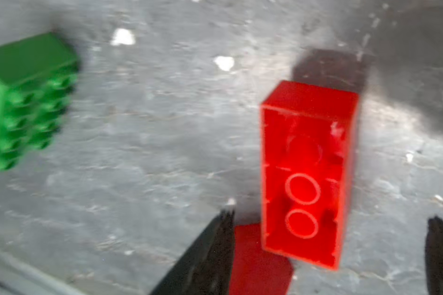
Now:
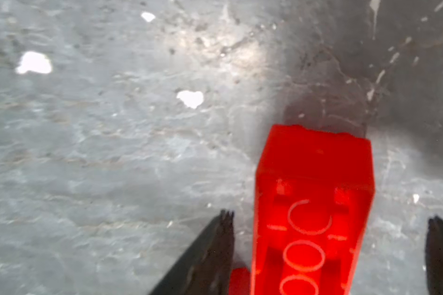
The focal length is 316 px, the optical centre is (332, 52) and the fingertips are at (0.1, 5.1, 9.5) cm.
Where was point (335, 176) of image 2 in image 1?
[322, 112]
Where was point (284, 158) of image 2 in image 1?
[281, 98]
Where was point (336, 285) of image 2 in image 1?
[331, 220]
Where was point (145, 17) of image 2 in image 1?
out of view
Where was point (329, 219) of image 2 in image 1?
[320, 152]
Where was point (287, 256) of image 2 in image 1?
[289, 189]
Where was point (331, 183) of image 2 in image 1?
[319, 119]
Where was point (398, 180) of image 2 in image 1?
[391, 139]
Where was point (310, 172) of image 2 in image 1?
[302, 108]
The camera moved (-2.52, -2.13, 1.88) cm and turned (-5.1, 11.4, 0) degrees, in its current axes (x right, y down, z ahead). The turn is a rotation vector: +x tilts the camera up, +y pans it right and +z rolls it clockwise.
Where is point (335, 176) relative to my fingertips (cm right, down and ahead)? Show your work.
In image 1: (322, 112)
Lens distortion: small
Without the rotation = (322, 112) rotated by (5.1, -11.4, 0) degrees = (258, 84)
Parallax in y = 84 - 176 = -92 px
Pixels from centre = 84 - 52 = 32 px
Depth = (focal length × move down - pixels from centre × move ahead) / parallax = (316 × (-2.13) - 32 × 1.88) / (-92) = (-673.08 - 60.16) / (-92) = -733.24 / (-92) = 8.0 cm
Right of the camera ≈ 0.1 cm
Down from the camera ≈ 2.9 cm
Offset = (right, down, depth) - fingertips = (0.1, 2.9, 8.0) - (0.1, 5.1, 9.5) = (0.0, -2.2, -1.5) cm
If I closed now, would that point be between the fingertips? no
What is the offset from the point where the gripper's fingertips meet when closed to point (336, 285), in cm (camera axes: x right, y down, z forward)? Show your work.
In image 1: (331, 220)
Lens distortion: small
Without the rotation = (331, 220) rotated by (5.1, -11.4, 0) degrees = (269, 188)
Parallax in y = 188 - 285 = -97 px
Pixels from centre = 188 - 52 = 136 px
Depth = (focal length × move down - pixels from centre × move ahead) / parallax = (316 × (-2.13) - 136 × 1.88) / (-97) = (-673.08 - 255.68) / (-97) = -928.76 / (-97) = 9.6 cm
Right of the camera ≈ 0.1 cm
Down from the camera ≈ 6.6 cm
Offset = (right, down, depth) - fingertips = (0.1, 6.6, 9.6) - (0.1, 5.1, 9.5) = (0.0, 1.5, 0.1) cm
If I closed now, would that point be between the fingertips? maybe
